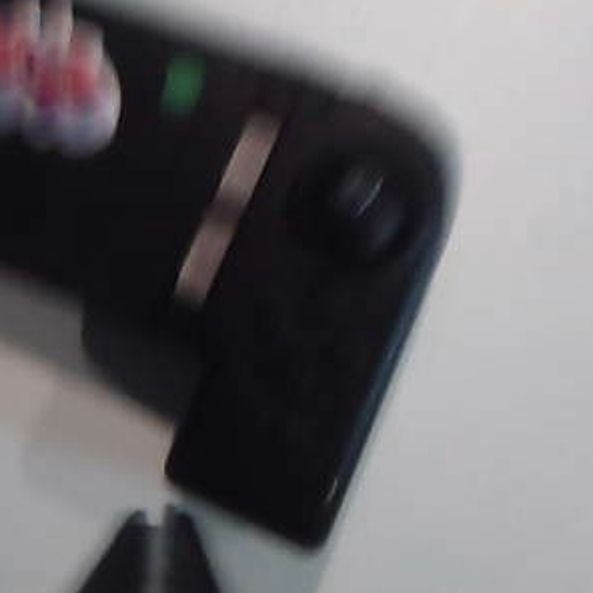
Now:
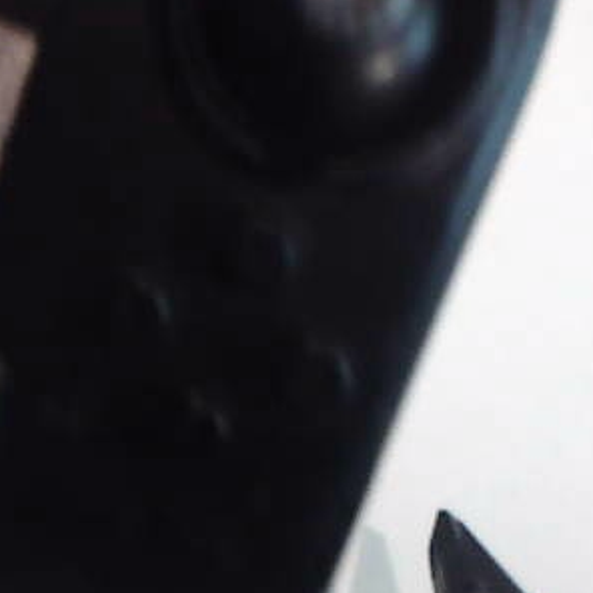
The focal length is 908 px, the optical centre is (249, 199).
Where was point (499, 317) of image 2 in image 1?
[456, 375]
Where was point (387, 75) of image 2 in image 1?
[378, 211]
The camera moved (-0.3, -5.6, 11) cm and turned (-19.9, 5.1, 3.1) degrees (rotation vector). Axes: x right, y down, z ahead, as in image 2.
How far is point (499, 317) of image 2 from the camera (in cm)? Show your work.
Match in image 1: (456, 375)
Lens distortion: small
Corrected for the turn = (456, 375) rotated by (19.9, -5.1, -3.1) degrees = (372, 47)
Shift in y = 47 - 317 = -270 px
Pixels from centre = 47 - 199 = -152 px
Depth = (focal length * move down - pixels from centre * move ahead) / shift = (908 * (-5.6) - (-152) * 11) / (-270) = (-5084.8 - (-1672)) / (-270) = -3412.8 / (-270) = 12.6 cm
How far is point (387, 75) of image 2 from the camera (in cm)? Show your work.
Match in image 1: (378, 211)
Lens distortion: small
Corrected for the turn = (378, 211) rotated by (19.9, -5.1, -3.1) degrees = (292, -120)
Shift in y = -120 - 75 = -195 px
Pixels from centre = -120 - 199 = -319 px
Depth = (focal length * move down - pixels from centre * move ahead) / shift = (908 * (-5.6) - (-319) * 11) / (-195) = (-5084.8 - (-3509)) / (-195) = -1575.8 / (-195) = 8.1 cm
